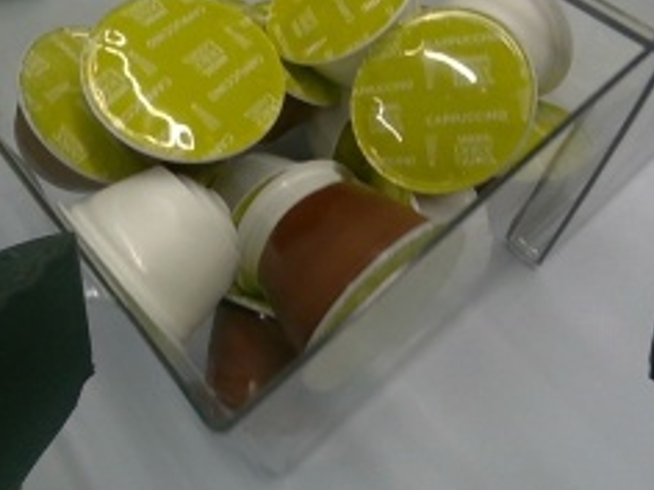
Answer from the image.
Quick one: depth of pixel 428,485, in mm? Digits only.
196
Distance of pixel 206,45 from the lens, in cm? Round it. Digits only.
16
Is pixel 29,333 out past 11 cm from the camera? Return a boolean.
False
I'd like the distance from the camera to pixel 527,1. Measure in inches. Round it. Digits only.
7
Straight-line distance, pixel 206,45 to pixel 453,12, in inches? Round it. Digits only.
3
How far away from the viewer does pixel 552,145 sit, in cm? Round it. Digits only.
14
